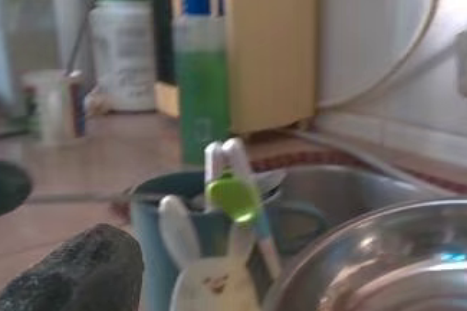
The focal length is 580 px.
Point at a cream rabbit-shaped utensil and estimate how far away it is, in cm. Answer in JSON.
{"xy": [213, 298], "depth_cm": 30.9}
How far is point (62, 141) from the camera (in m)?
0.788
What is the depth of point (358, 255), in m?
0.285
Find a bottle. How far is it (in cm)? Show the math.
Position in the image: (200, 51)
Edge pixels: (177, 72), (226, 68)
Size in the image = √((226 - 177)² + (72 - 68)²) = 49 px
True size ≈ 5.8 cm
Depth = focal length × true size / size in the image = 580 × 5.8 / 49 = 68.7 cm
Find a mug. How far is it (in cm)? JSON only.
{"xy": [213, 229], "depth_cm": 29.4}
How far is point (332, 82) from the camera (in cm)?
86.2
